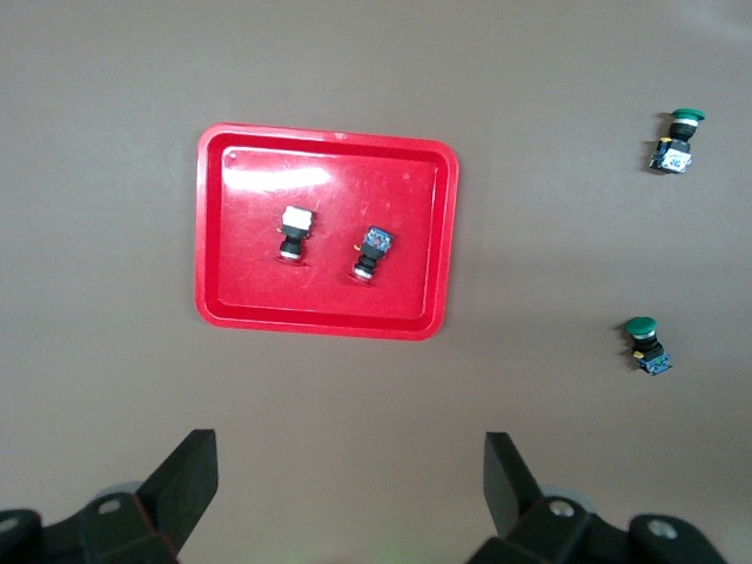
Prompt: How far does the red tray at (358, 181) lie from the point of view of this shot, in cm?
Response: 61.2

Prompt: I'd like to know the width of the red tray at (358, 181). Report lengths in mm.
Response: 333

